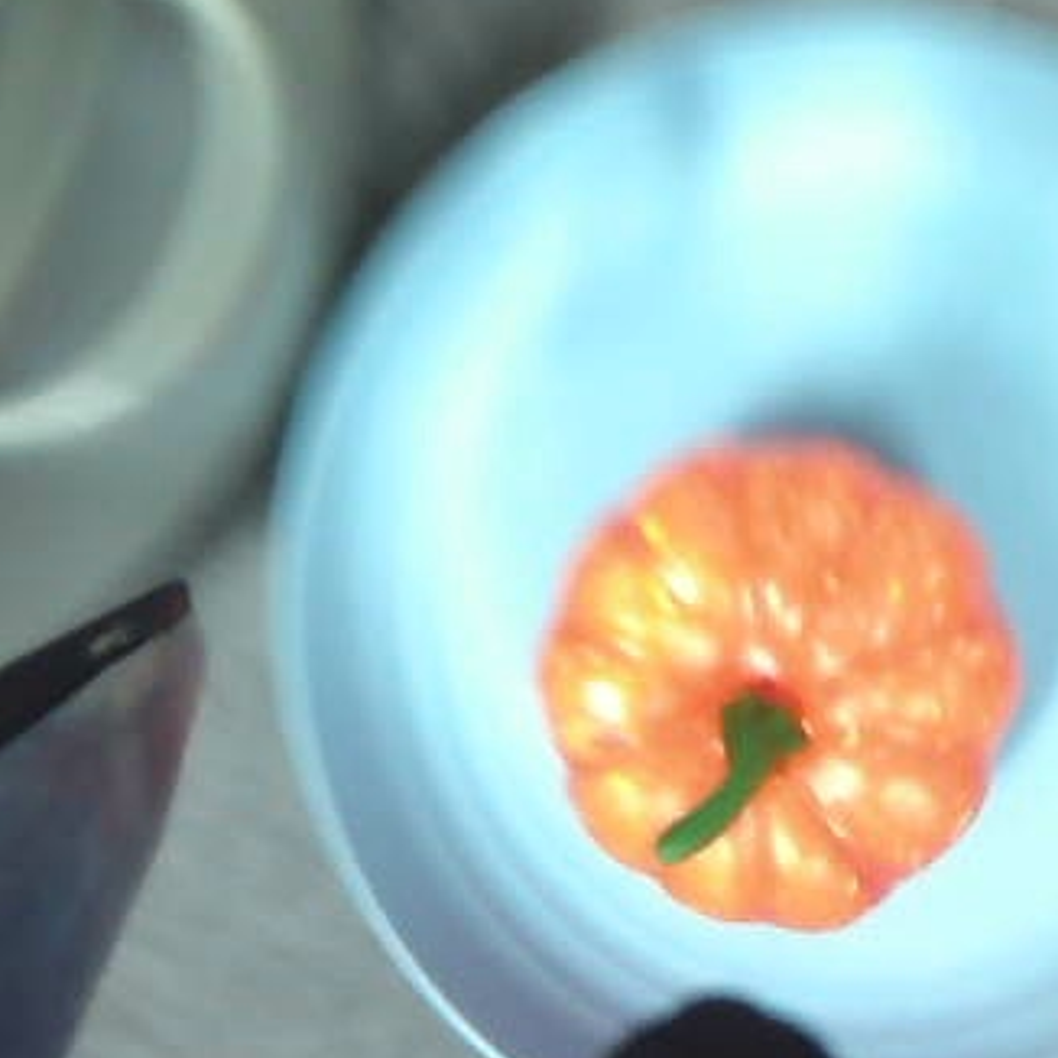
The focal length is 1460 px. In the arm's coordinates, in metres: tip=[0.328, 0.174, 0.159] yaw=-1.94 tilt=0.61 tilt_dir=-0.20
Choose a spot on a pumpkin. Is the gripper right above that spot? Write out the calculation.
Pumpkin: pixel (774, 670)
Spot straight below the gripper: (763, 645)
Offset right in the image ≈ 0.001 m
Offset up in the image ≈ -0.004 m
Image right, in the arm's axes = (cos(yaw), sin(yaw)) = (cos(-1.94), sin(-1.94)) = (-0.361, -0.933)
Image up, in the arm's axes = (-sin(yaw), cos(yaw)) = (0.933, -0.361)
Move = offset right × image right + offset up × image up = 0.001 × (-0.361, -0.933) + (-0.004) × (0.933, -0.361) = (-0.004, 0.001) m
Target = tip + move = (0.328, 0.174) + (-0.004, 0.001) = (0.324, 0.175) m
Distance to move = √((-0.004)² + 0.001²) = 0.004 m
Lined up (within 0.02 m)? 0.004 < 0.02, so yes
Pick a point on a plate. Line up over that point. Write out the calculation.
Plate: pixel (933, 215)
Spot straight below the gripper: (763, 645)
Offset right in the image ≈ 0.029 m
Offset up in the image ≈ 0.083 m
Image right, in the arm's axes = (cos(yaw), sin(yaw)) = (cos(-1.94), sin(-1.94)) = (-0.361, -0.933)
Image up, in the arm's axes = (-sin(yaw), cos(yaw)) = (0.933, -0.361)
Move = offset right × image right + offset up × image up = 0.029 × (-0.361, -0.933) + 0.083 × (0.933, -0.361) = (0.067, -0.057) m
Target = tip + move = (0.328, 0.174) + (0.067, -0.057) = (0.395, 0.117) m
Distance to move = √(0.067² + (-0.057)²) = 0.088 m
Lined up to begin with (within 0.02 m)? 0.088 ≥ 0.02, so no
